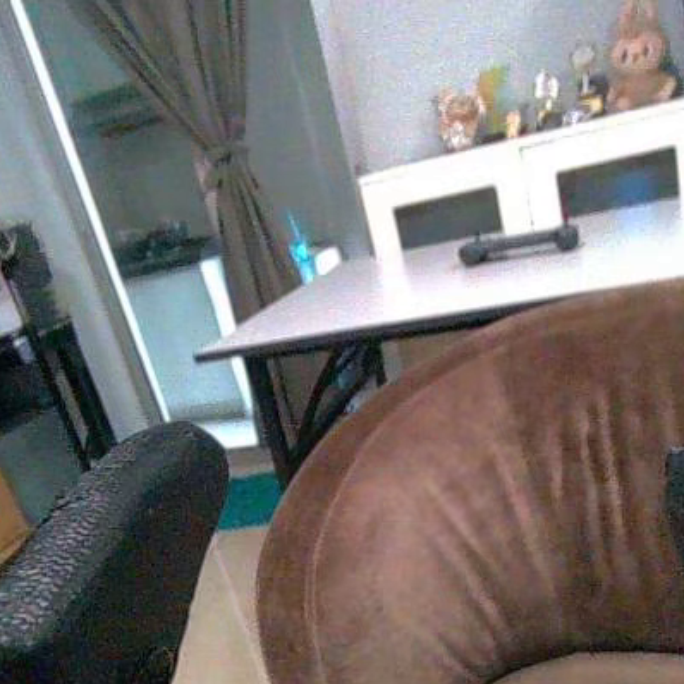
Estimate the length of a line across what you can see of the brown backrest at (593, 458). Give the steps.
True size: about 39.1 cm
Opposite edges: (547, 307), (653, 650)
Apparent size = sqrt((653 - 547)^2 + (650 - 307)^2) = 359 px
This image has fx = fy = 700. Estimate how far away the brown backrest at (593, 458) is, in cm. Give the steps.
Distance from the camera = focal length * true size / apparent size = 700 * 39.1 / 359 = 76.2 cm
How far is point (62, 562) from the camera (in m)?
0.064
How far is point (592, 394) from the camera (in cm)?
73.5
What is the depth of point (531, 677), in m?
0.751
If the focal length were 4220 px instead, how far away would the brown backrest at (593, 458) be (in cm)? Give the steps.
Distance from the camera = focal length * true size / apparent size = 4220 * 39.1 / 359 = 459.6 cm
